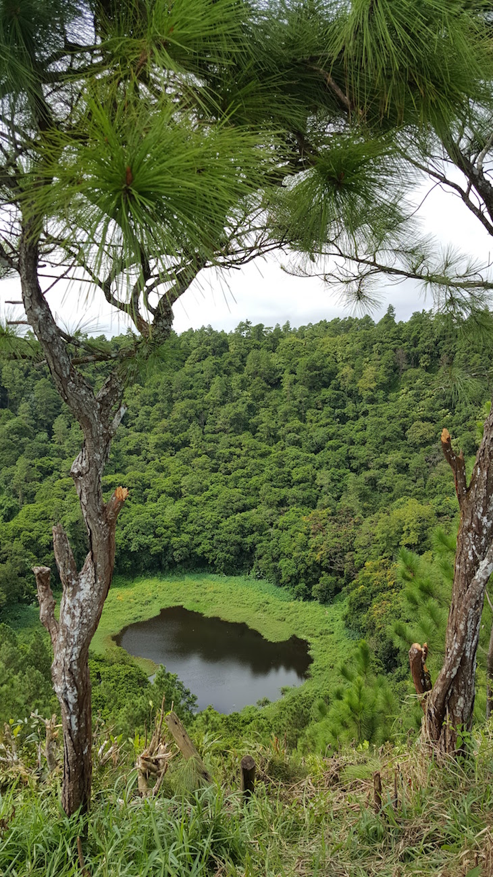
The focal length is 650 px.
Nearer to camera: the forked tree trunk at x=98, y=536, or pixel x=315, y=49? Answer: pixel x=315, y=49
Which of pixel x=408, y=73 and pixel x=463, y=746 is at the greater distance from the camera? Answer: pixel x=463, y=746
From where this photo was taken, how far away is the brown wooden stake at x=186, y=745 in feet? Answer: ~13.7 ft
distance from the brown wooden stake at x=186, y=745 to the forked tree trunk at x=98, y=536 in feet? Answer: ~4.9 ft
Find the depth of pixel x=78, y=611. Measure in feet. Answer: ~12.4 ft
